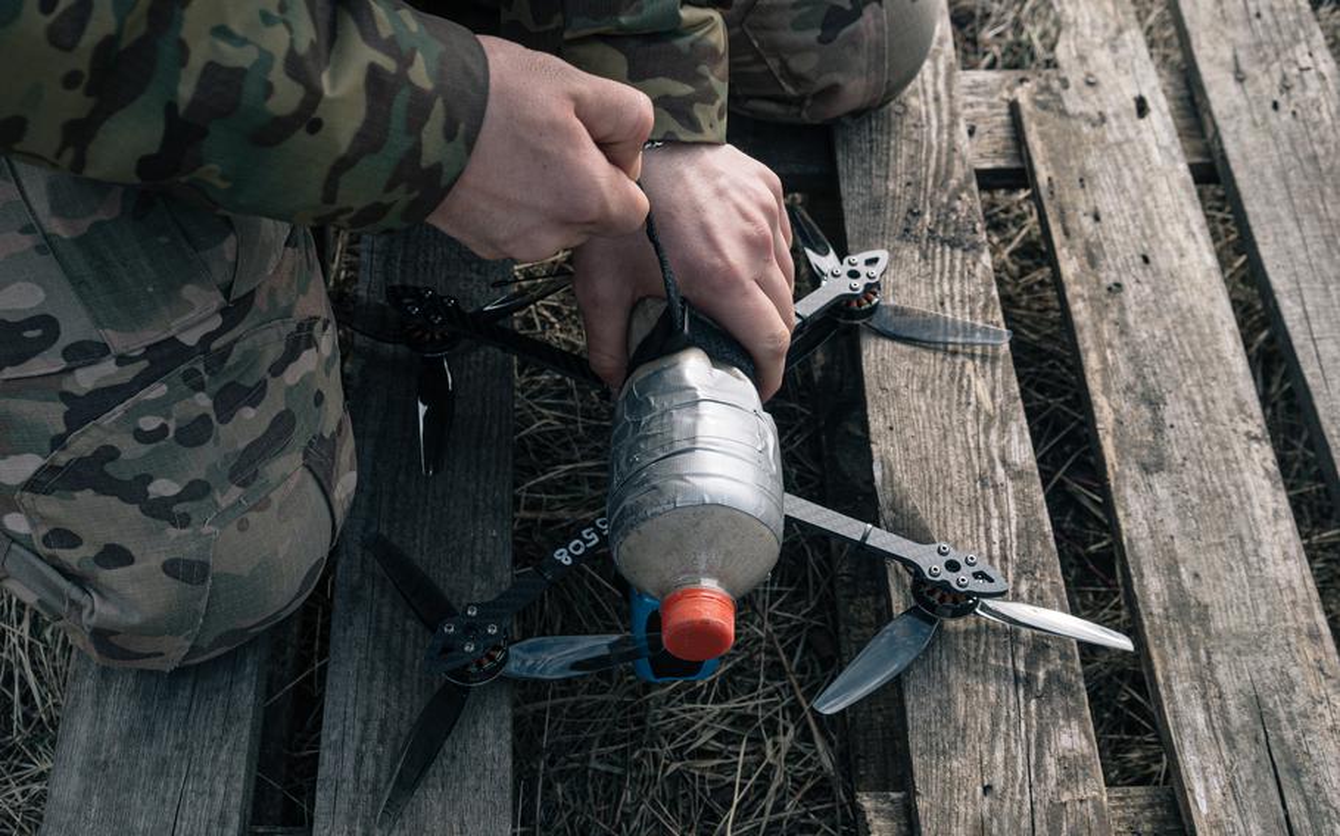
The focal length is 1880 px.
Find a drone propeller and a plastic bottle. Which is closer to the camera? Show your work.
Drone propeller: at (924, 630), depth ≈ 104.5 cm
Plastic bottle: at (694, 495), depth ≈ 90.9 cm
Comparison: 90.9 < 104.5
Closer: plastic bottle
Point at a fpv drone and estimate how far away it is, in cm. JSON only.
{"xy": [555, 658], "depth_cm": 103.6}
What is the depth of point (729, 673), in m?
1.186
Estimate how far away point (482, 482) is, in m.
1.125
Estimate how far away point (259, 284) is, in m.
0.983
